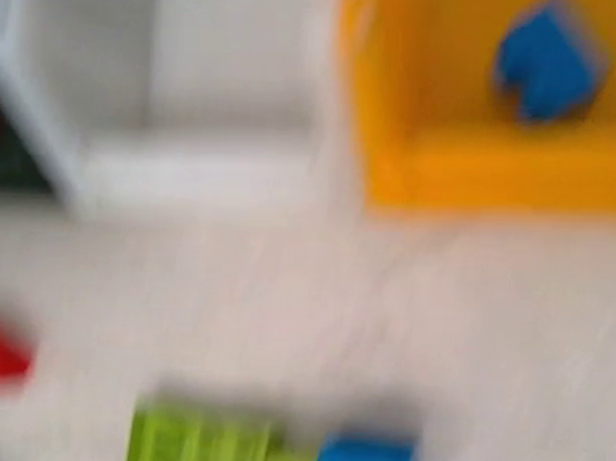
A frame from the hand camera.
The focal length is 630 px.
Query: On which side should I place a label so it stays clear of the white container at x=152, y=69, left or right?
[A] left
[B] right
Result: B
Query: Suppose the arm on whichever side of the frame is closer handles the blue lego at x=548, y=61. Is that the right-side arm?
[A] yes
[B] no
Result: A
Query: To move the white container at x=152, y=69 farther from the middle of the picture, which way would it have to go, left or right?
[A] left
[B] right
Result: A
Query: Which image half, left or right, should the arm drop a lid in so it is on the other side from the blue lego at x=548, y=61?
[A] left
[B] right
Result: A
